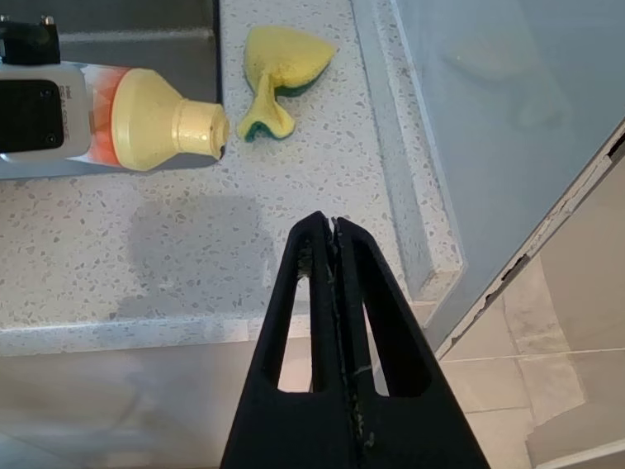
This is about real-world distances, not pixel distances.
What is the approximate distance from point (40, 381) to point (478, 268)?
1.025ft

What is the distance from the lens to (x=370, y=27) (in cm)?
35.4

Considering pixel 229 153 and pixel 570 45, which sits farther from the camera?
pixel 229 153

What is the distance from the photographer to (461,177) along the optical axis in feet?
0.86

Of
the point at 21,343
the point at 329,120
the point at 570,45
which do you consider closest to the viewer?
the point at 570,45

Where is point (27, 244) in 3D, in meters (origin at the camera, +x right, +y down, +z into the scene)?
(-0.159, 0.006, 0.286)

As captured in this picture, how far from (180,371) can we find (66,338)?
0.377ft

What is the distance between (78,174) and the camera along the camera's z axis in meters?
0.31

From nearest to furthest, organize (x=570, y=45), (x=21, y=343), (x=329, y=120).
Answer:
1. (x=570, y=45)
2. (x=21, y=343)
3. (x=329, y=120)

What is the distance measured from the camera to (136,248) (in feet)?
0.95

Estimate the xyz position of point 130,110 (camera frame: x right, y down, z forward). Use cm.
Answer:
(-8.6, -5.9, 24.9)

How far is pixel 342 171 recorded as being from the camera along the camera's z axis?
330 mm

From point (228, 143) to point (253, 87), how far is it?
4.6 centimetres

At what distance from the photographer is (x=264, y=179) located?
1.055 ft

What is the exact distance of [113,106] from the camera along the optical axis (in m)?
0.25

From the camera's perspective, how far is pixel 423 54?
0.986ft

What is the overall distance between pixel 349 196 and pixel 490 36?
12.4cm

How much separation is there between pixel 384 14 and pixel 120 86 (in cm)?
17.9

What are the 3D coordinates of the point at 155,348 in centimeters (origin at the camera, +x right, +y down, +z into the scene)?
(-10.1, 7.3, 33.1)

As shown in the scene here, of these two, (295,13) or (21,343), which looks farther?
(295,13)

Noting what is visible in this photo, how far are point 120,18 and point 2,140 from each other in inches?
20.95

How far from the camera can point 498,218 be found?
22.9 cm

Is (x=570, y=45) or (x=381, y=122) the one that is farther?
(x=381, y=122)
